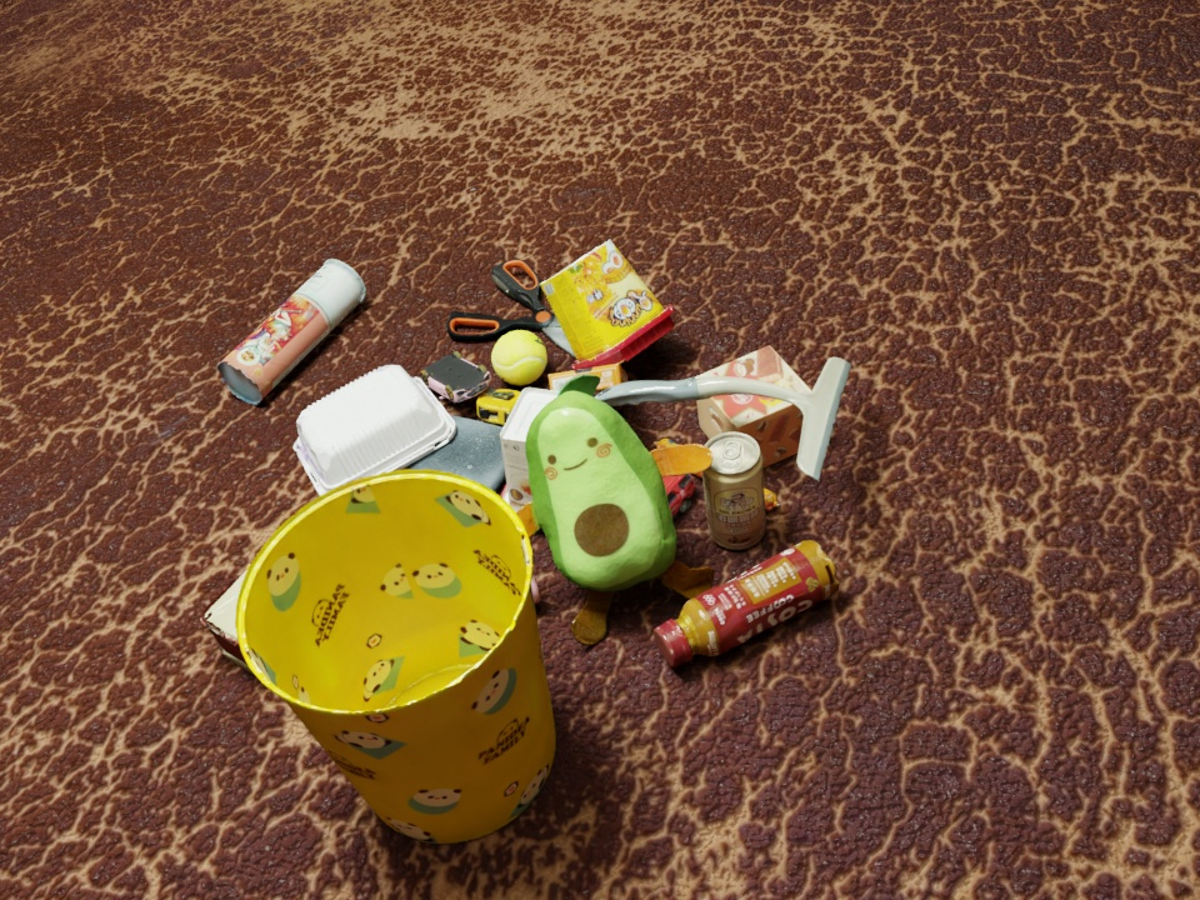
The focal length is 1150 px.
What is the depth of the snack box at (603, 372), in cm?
125.7
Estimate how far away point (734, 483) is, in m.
1.09
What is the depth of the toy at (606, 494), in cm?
107.8
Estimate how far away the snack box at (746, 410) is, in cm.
122.1
